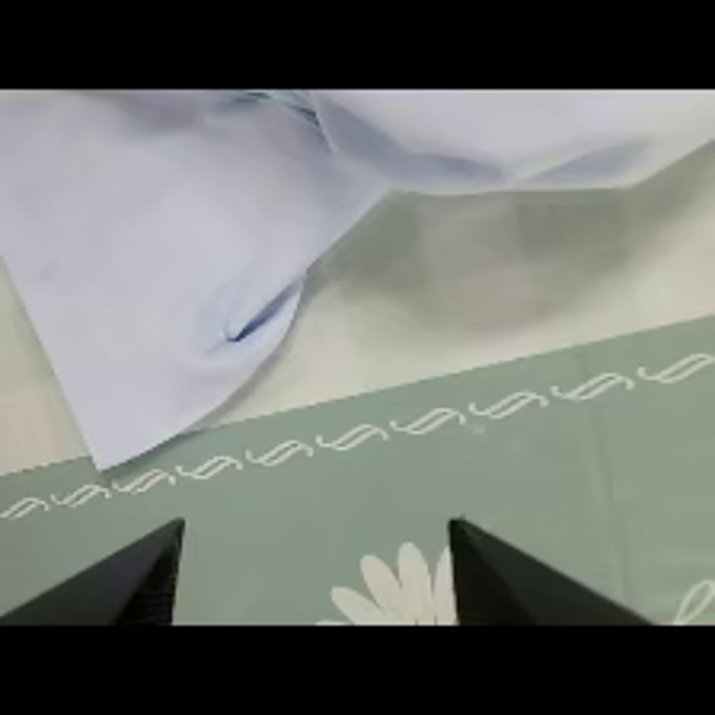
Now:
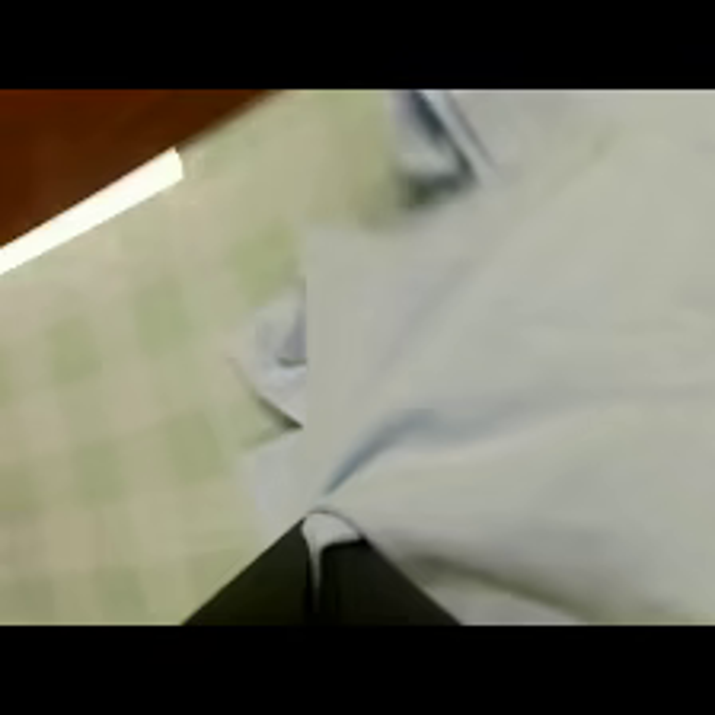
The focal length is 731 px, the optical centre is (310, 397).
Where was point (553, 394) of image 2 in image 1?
out of view
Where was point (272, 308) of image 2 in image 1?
out of view
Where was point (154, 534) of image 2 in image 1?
out of view
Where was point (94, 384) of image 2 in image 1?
out of view
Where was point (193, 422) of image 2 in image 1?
out of view
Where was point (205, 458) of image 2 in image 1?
out of view
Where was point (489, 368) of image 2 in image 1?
out of view
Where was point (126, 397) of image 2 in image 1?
out of view
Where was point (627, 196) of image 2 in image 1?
out of view
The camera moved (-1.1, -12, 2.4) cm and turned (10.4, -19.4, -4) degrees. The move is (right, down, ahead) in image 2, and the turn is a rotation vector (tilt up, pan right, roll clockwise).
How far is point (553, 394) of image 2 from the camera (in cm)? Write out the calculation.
In image 1: out of view, so can't triangulate
Estimated depth ≈ 32.8 cm
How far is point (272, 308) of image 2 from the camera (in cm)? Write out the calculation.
In image 1: out of view, so can't triangulate
Estimated depth ≈ 39.4 cm
